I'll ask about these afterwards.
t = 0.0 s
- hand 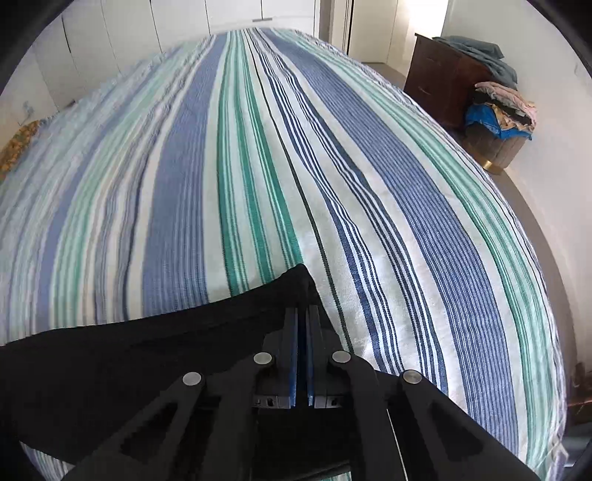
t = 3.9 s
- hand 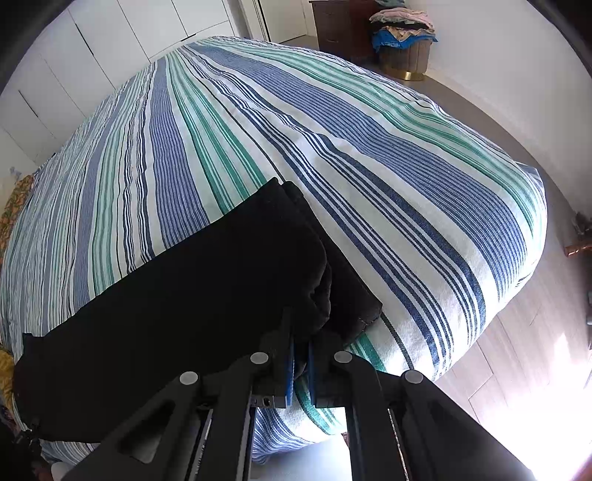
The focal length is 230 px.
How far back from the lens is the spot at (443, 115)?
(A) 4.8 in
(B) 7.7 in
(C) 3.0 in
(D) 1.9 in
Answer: (B)
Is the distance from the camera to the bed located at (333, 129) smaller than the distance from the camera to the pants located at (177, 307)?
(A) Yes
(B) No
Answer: (B)
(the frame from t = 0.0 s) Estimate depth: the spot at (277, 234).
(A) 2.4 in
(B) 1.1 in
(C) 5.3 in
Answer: (C)
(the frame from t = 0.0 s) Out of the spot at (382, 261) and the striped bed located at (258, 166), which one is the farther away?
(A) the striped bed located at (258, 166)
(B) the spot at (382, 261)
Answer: (A)
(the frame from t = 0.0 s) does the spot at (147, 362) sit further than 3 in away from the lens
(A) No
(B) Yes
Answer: (B)
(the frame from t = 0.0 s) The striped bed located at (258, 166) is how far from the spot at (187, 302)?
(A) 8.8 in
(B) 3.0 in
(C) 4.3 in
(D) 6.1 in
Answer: (C)
